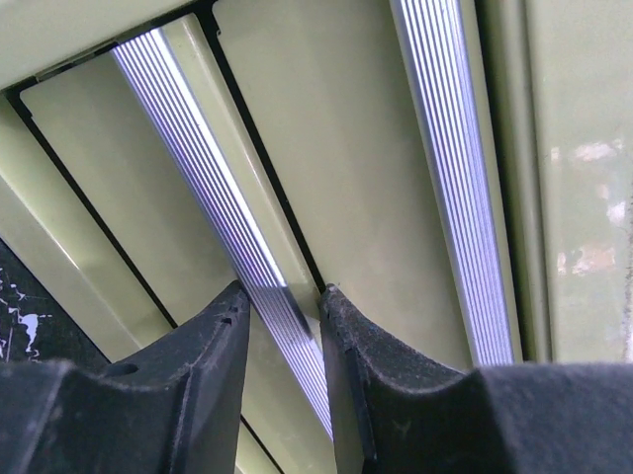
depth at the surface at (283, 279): 12.9 centimeters
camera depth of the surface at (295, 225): 13.3 centimeters
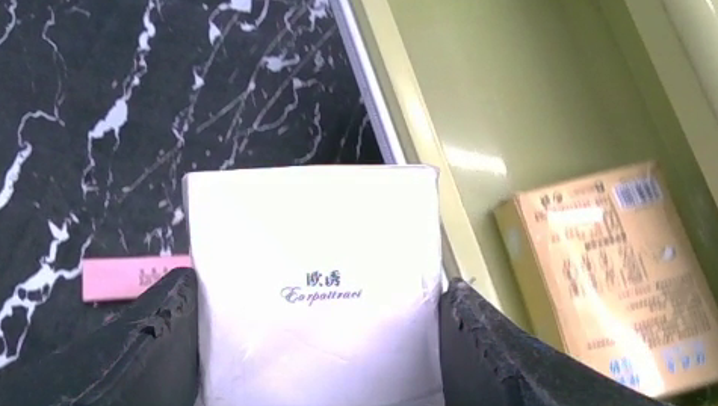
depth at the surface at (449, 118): 31.0 centimeters
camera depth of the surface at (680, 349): 24.8 centimeters
